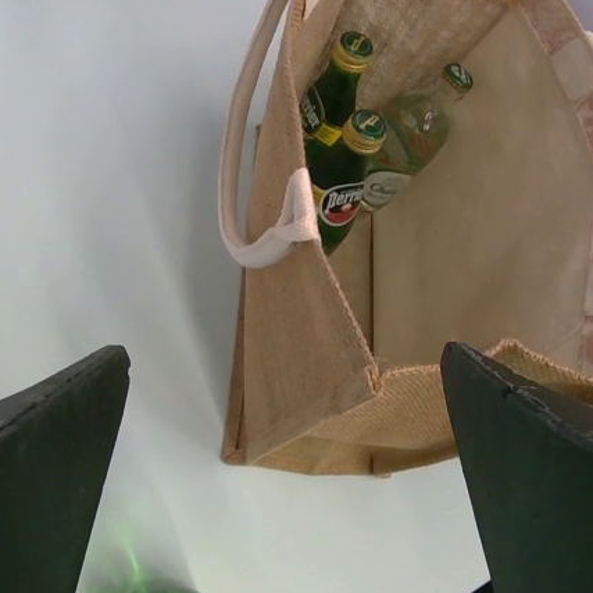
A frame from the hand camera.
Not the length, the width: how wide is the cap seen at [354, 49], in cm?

2.6

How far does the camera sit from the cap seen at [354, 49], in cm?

38.3

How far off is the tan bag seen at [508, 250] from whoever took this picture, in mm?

408

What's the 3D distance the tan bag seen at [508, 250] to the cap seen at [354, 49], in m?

0.186

